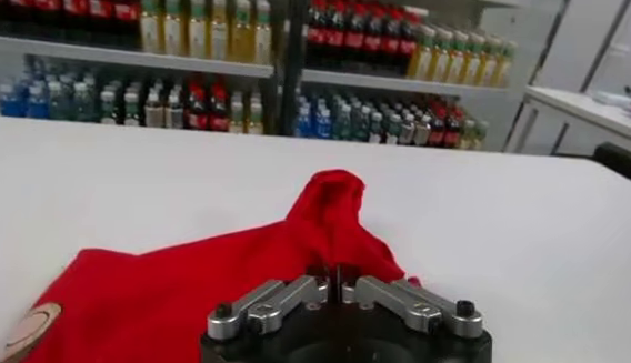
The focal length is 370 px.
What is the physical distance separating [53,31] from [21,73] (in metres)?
0.265

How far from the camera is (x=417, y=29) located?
141.6cm

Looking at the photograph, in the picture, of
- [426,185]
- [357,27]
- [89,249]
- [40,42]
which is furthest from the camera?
[357,27]

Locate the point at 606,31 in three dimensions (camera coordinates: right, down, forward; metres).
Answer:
(1.699, -0.876, 2.149)

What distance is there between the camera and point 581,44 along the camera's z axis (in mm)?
2164

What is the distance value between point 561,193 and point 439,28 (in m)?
1.092

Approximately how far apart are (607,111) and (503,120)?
41.9 centimetres

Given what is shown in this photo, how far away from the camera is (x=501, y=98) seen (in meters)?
1.540

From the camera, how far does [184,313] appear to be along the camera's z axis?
0.264 meters

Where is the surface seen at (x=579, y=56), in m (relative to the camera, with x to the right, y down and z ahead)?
(1.582, -0.752, 2.200)

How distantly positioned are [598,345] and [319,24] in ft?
3.946

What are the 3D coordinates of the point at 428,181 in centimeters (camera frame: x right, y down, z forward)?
(16.2, 0.0, 52.9)

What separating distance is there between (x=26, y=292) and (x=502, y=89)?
65.98 inches

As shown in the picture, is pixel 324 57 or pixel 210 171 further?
pixel 324 57

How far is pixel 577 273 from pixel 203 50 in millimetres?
1191

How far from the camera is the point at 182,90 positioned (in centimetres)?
138.7

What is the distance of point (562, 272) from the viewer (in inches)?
15.56

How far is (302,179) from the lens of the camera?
476mm

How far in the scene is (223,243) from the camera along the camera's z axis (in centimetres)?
31.8

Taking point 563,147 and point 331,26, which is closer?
point 331,26

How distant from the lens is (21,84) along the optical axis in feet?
3.985

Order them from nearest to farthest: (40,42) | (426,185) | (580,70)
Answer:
(426,185)
(40,42)
(580,70)

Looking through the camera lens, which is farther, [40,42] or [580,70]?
[580,70]
